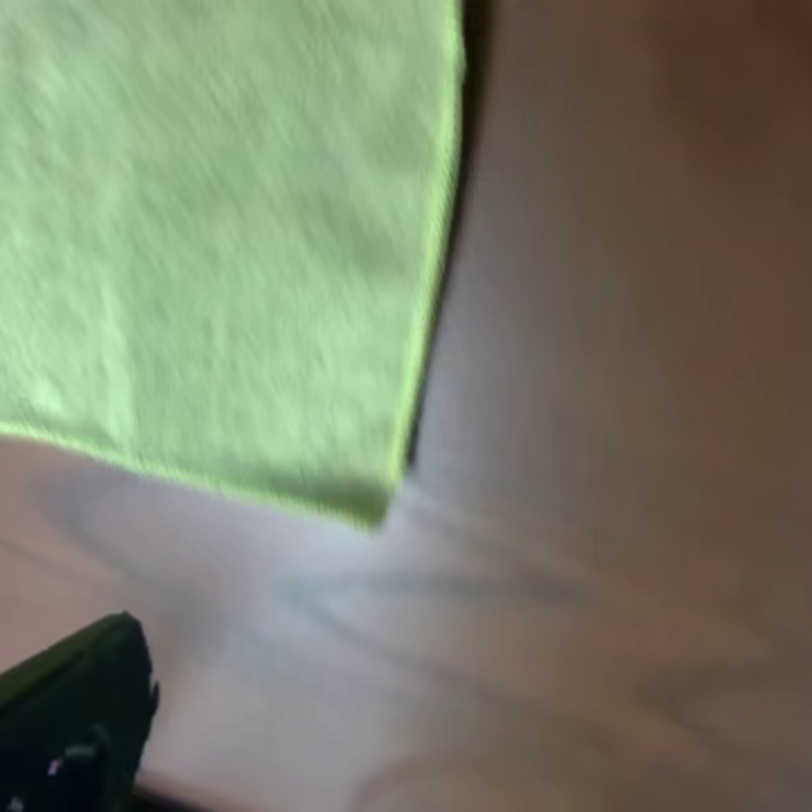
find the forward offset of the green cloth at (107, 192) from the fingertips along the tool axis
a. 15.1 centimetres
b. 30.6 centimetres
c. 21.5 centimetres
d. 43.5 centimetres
a.
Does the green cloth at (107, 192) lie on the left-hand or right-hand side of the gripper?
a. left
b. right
a.
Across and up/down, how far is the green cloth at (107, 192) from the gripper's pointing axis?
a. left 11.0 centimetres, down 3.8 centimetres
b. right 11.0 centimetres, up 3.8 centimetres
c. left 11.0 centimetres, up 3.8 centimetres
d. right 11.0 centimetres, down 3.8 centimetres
c.
